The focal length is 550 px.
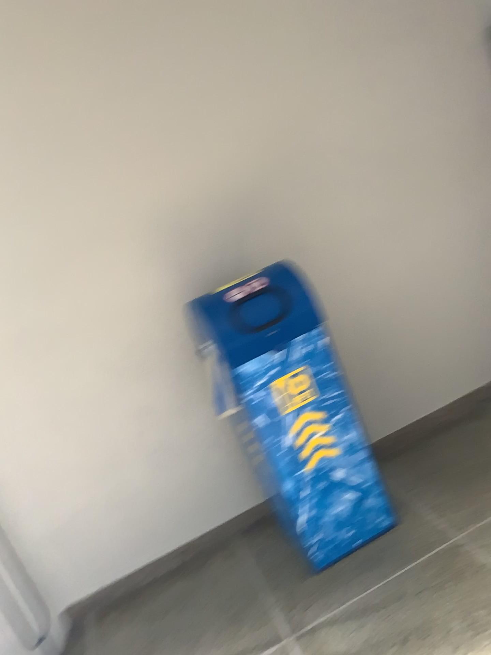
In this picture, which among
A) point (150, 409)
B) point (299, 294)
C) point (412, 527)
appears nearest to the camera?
point (299, 294)

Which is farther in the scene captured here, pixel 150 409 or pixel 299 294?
pixel 150 409

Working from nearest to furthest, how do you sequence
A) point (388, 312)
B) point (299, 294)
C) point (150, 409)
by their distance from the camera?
point (299, 294)
point (150, 409)
point (388, 312)

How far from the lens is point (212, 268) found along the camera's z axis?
2283 millimetres

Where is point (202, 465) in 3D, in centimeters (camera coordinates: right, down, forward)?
(-19, 61, 238)

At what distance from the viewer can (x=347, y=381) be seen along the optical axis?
8.25 ft

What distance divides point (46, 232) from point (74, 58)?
0.65m

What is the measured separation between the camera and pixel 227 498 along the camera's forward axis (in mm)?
2430

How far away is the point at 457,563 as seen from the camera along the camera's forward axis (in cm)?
180

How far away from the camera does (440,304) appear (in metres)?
2.60

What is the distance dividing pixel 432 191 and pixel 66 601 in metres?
2.39

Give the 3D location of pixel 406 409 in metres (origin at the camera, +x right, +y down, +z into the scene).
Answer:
(0.77, 0.40, 2.62)

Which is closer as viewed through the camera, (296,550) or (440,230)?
(296,550)

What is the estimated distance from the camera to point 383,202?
2.45 m

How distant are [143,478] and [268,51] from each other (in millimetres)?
1840

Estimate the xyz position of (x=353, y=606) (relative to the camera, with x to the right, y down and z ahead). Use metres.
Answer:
(0.35, 0.92, 1.80)

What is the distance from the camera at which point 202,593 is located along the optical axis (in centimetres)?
215

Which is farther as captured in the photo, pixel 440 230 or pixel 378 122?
pixel 440 230

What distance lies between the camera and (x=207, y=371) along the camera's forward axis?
2279 mm

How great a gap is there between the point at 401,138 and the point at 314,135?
42 cm

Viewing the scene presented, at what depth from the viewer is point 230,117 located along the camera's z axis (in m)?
2.22

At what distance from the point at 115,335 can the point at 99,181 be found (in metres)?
0.60

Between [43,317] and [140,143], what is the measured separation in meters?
0.78
